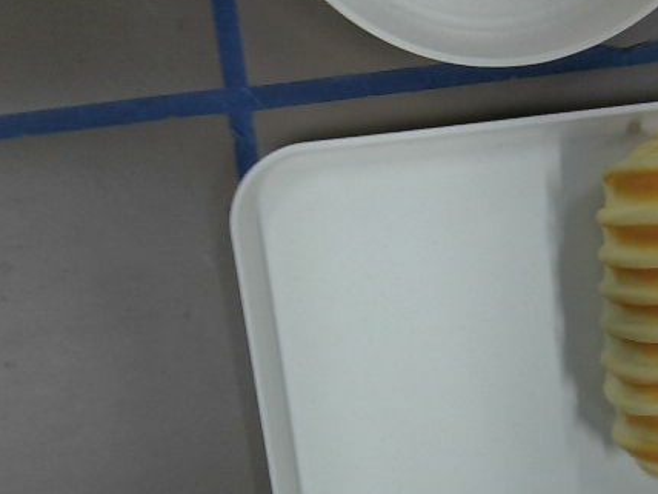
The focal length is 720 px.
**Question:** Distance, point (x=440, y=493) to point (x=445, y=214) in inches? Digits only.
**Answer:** 5.5

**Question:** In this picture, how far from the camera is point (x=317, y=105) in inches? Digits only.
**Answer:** 12.1

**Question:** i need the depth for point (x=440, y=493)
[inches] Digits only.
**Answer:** 13.6

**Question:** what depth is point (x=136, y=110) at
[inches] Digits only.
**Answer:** 12.2

